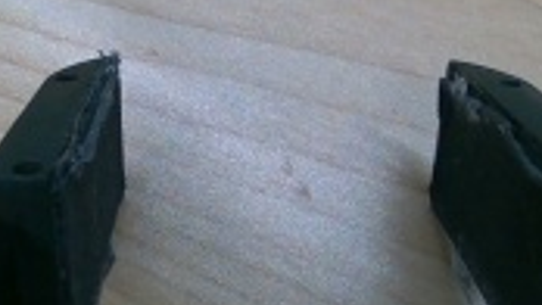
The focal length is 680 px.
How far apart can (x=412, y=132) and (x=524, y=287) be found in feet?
0.14

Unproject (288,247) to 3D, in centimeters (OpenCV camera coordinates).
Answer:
(0.2, 1.4, 10.6)

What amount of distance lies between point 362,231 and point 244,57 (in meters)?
0.04

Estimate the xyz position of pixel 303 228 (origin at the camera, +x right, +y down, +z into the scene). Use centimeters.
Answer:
(0.5, 1.2, 10.7)

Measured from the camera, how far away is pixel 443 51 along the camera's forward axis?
123 mm

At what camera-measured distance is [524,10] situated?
0.13 m

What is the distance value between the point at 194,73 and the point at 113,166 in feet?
0.11

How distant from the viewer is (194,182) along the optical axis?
0.11 metres

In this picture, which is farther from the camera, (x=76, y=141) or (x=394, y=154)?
(x=394, y=154)

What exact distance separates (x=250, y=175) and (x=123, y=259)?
0.02 metres

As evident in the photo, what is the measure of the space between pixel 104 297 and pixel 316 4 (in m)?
0.06

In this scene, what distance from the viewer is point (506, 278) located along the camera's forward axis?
8.1cm

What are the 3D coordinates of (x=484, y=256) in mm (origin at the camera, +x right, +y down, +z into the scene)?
(26, 12, 85)

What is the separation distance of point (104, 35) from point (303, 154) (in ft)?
0.14

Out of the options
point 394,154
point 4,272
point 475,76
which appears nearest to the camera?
point 4,272

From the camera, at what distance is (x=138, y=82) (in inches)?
4.56

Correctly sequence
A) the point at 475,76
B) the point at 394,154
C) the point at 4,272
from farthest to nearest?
the point at 394,154 > the point at 475,76 > the point at 4,272

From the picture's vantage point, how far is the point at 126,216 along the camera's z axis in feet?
0.35

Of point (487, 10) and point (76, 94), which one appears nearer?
point (76, 94)

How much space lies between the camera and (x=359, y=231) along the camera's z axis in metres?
0.11

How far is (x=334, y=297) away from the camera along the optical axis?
0.10m

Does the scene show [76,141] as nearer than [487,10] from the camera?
Yes

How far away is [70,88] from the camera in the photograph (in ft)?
0.28
